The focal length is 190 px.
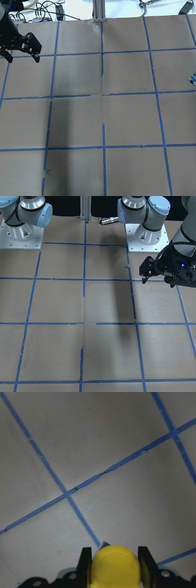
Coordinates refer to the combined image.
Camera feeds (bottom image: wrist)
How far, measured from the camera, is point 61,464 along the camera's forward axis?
38.5cm

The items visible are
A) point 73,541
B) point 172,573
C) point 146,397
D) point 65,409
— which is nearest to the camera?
point 172,573

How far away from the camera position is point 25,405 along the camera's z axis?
0.361 m

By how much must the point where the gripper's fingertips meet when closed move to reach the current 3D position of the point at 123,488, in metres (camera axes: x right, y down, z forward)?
(0.037, -0.063, 0.221)

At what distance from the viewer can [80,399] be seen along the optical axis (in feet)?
1.126

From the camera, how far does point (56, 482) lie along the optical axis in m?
0.398

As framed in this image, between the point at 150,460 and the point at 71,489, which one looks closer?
the point at 150,460

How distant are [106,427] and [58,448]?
10.3 cm

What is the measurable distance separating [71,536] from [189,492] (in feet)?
0.881

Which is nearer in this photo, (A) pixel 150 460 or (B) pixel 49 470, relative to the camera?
(A) pixel 150 460

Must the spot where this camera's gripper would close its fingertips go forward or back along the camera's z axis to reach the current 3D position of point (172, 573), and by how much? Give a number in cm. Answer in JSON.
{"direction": "back", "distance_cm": 4.7}

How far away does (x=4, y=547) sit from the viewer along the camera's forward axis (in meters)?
0.469

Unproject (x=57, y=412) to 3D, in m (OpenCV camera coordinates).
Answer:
(-0.076, -0.146, 0.356)

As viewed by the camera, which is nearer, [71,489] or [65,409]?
[65,409]

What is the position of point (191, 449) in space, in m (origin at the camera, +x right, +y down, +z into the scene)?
(0.171, -0.075, 0.341)

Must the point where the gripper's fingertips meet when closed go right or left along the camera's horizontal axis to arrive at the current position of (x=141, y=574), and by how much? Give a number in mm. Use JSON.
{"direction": "right", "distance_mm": 19}

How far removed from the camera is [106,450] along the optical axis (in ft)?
1.193

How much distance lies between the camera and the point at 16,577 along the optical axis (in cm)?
49.1

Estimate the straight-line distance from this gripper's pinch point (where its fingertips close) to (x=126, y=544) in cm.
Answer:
27.0

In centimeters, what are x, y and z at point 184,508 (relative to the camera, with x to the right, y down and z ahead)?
(17.4, 3.6, 37.6)

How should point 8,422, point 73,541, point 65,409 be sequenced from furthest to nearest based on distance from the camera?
point 73,541 → point 8,422 → point 65,409

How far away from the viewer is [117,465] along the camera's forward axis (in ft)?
1.211

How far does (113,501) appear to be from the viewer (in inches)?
15.47

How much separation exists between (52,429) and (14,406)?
0.085 meters

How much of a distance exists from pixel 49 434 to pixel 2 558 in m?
0.337

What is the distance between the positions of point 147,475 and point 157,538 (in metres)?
0.140

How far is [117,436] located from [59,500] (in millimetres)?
181
